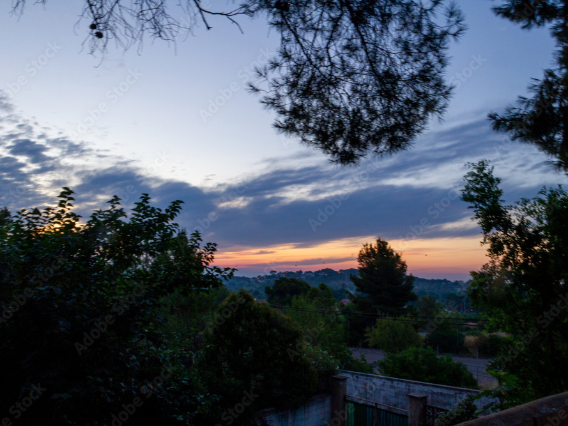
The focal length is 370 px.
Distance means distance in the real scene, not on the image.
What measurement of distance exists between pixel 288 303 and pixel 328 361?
1384 inches

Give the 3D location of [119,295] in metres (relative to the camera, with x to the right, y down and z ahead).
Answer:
(-2.07, 1.04, 4.64)

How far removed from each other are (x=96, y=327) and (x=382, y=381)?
13385 mm

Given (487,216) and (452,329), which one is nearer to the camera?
(487,216)

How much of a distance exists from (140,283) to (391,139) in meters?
3.78

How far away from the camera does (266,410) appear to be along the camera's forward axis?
11.1m

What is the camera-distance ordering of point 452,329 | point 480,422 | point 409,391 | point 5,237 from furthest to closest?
point 452,329
point 409,391
point 5,237
point 480,422

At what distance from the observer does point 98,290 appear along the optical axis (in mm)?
4506

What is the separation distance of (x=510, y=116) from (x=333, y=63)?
129 inches

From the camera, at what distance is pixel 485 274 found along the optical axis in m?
5.46

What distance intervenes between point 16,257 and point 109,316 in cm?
126

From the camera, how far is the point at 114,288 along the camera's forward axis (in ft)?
15.5

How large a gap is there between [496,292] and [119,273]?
16.8ft

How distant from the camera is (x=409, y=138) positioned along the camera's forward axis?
15.5 ft

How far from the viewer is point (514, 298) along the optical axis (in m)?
5.15

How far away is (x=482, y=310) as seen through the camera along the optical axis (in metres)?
5.67

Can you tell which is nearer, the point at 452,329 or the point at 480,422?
the point at 480,422

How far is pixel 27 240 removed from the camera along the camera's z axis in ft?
15.1

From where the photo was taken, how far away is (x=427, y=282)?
70.9 meters

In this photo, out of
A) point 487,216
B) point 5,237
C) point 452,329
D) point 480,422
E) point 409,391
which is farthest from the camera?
point 452,329

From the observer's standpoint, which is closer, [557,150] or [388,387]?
[557,150]

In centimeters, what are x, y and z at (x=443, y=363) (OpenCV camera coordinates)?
(734, 694, 1738)

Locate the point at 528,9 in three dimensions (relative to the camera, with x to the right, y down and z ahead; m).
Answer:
(3.49, -2.91, 5.43)
